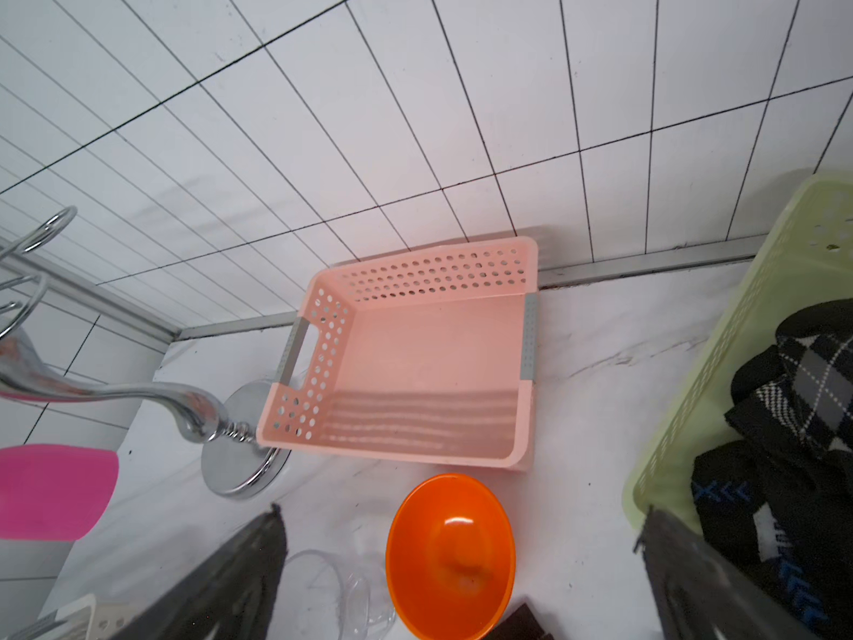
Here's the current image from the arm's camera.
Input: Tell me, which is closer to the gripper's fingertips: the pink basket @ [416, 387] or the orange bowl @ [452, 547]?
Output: the orange bowl
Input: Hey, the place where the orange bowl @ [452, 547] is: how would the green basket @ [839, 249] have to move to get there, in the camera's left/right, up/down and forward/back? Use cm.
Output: 32.7 cm to the left, 24.6 cm down, 2.2 cm forward
